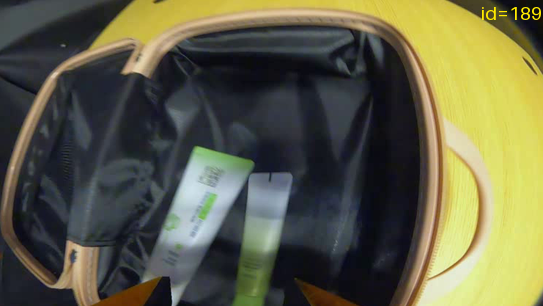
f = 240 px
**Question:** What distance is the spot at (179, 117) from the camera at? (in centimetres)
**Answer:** 23.1 centimeters

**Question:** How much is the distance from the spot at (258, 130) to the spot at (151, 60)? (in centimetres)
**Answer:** 13.1 centimeters

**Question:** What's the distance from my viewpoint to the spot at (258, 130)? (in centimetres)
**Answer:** 21.9 centimeters

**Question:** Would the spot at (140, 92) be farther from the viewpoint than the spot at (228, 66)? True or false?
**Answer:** false

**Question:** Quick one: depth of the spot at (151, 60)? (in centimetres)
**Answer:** 19.1 centimeters

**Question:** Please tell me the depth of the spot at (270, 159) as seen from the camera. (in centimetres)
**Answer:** 20.8 centimeters

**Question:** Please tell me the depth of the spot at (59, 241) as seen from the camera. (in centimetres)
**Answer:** 17.3 centimeters

